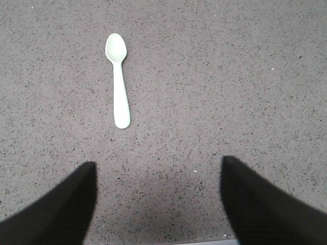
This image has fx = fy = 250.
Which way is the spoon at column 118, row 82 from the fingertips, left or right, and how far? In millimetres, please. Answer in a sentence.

The lateral offset of the spoon at column 118, row 82 from the gripper fingertips is 53 millimetres left.

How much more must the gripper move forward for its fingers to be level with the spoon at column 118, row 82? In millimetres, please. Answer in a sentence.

In the gripper's forward direction, the gap from the tips to the spoon at column 118, row 82 measures 253 millimetres.

